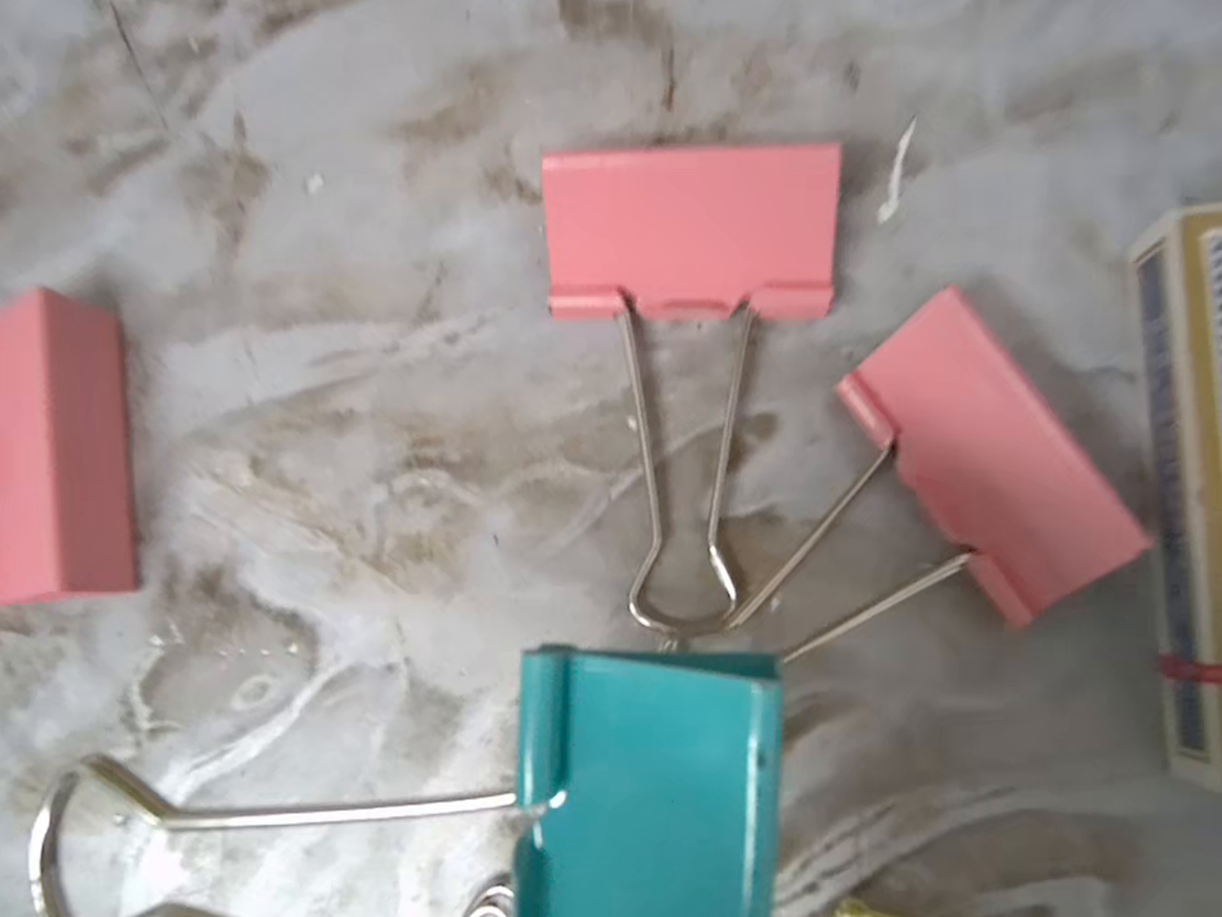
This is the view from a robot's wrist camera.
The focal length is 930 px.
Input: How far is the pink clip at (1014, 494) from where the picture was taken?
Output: about 0.153 m
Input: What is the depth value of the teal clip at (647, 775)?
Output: about 0.085 m
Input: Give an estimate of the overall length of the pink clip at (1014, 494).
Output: about 0.049 m
